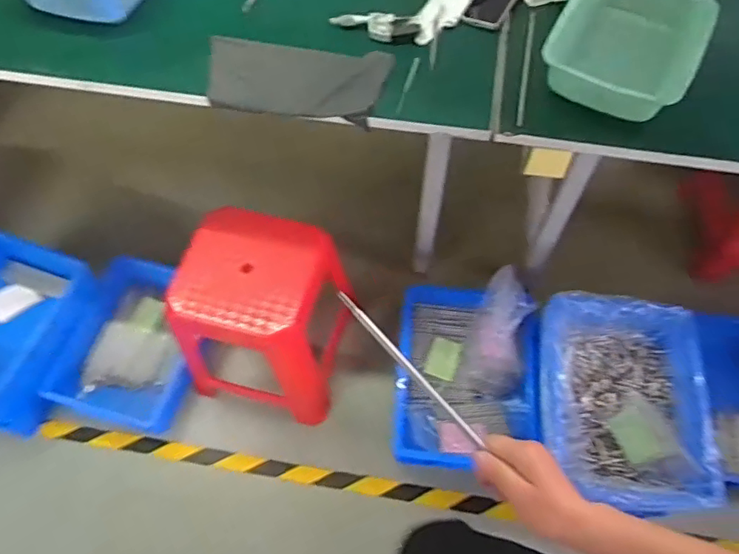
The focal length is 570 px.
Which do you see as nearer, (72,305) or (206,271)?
(206,271)

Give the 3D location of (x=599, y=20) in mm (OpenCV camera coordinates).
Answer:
(381, -425, 944)

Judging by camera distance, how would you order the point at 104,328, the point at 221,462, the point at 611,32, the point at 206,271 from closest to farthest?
the point at 611,32 < the point at 206,271 < the point at 221,462 < the point at 104,328

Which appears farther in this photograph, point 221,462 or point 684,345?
point 221,462

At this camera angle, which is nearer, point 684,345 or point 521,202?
point 684,345

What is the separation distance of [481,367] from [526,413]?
0.432 ft

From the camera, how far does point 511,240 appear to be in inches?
59.69

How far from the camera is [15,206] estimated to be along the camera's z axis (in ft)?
6.488

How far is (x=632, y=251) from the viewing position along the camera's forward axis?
1.760 m

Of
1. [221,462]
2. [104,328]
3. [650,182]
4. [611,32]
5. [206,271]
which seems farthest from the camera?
[650,182]

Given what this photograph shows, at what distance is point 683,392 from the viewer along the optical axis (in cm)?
113.9

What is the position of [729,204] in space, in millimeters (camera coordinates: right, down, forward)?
(895, -180, 1418)

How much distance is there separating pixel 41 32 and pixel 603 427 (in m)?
1.283

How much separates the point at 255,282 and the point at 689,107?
42.95 inches

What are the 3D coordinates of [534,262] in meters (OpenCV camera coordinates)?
(0.408, -0.037, 1.413)

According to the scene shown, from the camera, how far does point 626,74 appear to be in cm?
93.2

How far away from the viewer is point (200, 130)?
2.047 meters

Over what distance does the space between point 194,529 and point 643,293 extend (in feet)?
4.870

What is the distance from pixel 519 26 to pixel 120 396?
46.37 inches

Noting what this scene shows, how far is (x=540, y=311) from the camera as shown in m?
1.174

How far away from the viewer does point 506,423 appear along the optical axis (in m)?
1.203

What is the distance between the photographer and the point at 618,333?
1.190 metres

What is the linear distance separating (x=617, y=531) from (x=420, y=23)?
829 mm
